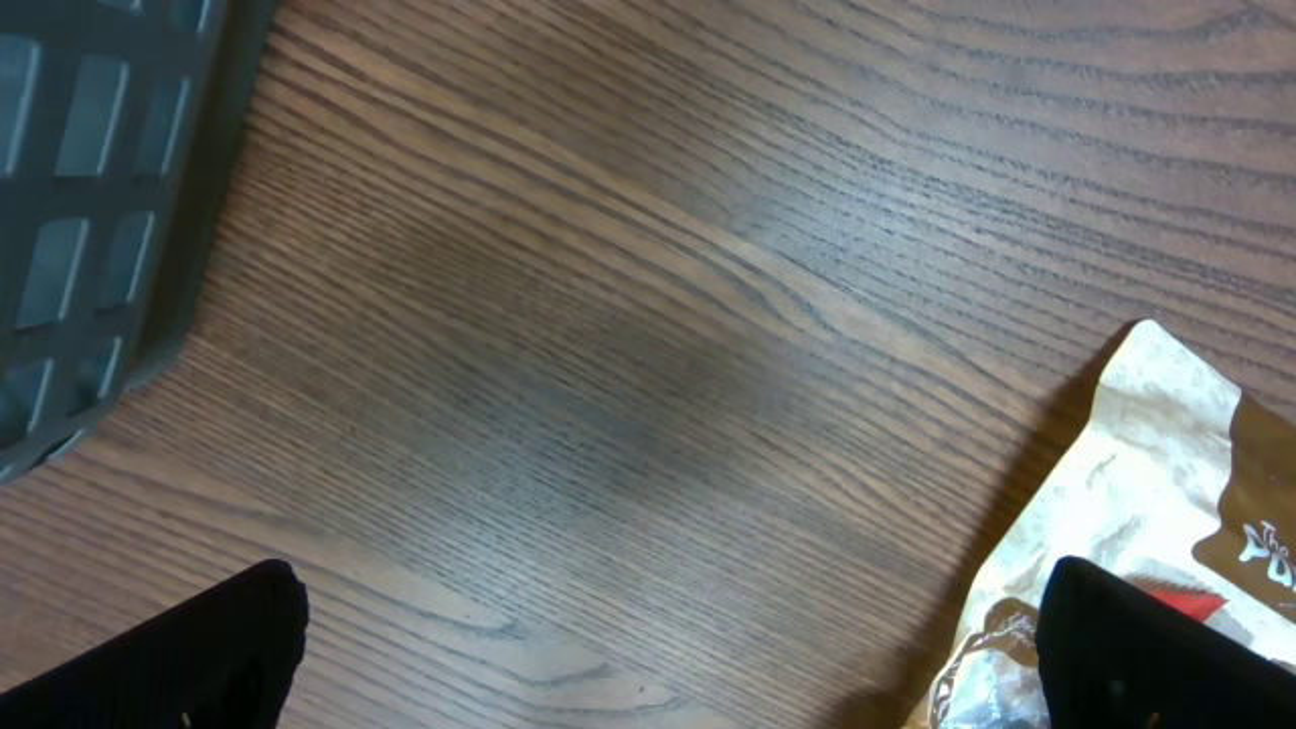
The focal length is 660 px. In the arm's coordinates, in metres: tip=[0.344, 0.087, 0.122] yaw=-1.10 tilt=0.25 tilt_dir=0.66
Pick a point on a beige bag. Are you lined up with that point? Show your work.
Beige bag: pixel (1163, 503)
Going straight down, the gripper lands at: (666, 389)
Error right in the image ≈ 0.146 m
Error up in the image ≈ -0.024 m
Image right, in the arm's axes = (cos(yaw), sin(yaw)) = (cos(-1.10), sin(-1.10)) = (0.454, -0.891)
Image up, in the arm's axes = (-sin(yaw), cos(yaw)) = (0.891, 0.454)
Move = error right × image right + error up × image up = 0.146 × (0.454, -0.891) + (-0.024) × (0.891, 0.454) = (0.045, -0.141) m
Target = tip + move = (0.344, 0.087) + (0.045, -0.141) = (0.389, -0.054) m
Distance to move = √(0.045² + (-0.141)²) = 0.148 m
Lined up (within 0.02 m)? 0.148 ≥ 0.02, so no
